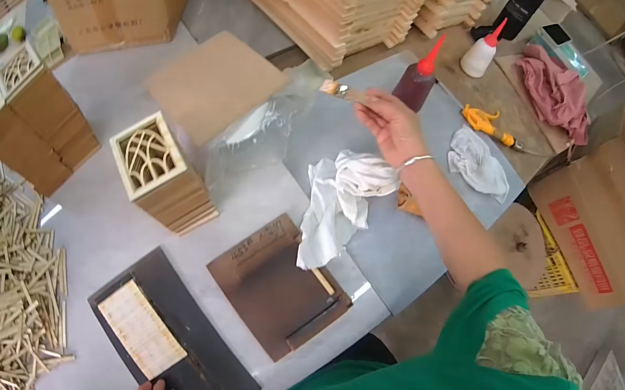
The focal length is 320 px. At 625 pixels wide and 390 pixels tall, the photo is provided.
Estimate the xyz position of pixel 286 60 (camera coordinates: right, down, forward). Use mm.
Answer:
(-55, -285, 645)

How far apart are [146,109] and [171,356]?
40.2 centimetres

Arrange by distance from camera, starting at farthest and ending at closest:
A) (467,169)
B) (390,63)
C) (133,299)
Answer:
(390,63)
(467,169)
(133,299)

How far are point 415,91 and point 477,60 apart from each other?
0.252 meters

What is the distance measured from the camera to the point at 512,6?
2.251 feet

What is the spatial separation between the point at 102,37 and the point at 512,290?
31.83 inches

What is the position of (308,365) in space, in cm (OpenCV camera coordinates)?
(-0.5, 24.6, 42.1)

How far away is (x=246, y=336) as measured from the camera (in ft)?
1.394

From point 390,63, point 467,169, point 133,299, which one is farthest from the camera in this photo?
point 390,63

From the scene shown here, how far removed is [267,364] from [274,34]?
2.035 ft

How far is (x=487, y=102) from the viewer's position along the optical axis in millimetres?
677

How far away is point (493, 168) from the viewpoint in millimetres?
560

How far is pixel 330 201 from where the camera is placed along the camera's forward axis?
50.6 centimetres

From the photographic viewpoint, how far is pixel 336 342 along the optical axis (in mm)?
443

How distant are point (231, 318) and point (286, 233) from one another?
0.494 ft

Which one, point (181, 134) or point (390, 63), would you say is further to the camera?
point (390, 63)

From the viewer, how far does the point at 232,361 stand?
415 millimetres

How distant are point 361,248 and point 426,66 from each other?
32.5cm

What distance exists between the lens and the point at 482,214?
546 millimetres

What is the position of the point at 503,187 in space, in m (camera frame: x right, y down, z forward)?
(0.372, -0.016, 0.553)

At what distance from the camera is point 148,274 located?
1.434 feet

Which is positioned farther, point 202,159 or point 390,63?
point 390,63
